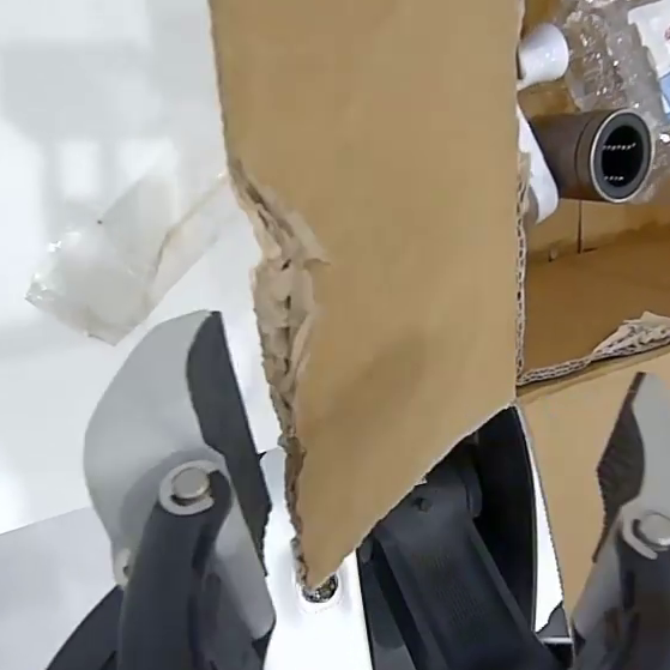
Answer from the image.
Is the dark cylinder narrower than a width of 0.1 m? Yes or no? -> yes
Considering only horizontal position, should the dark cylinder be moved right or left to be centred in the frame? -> left
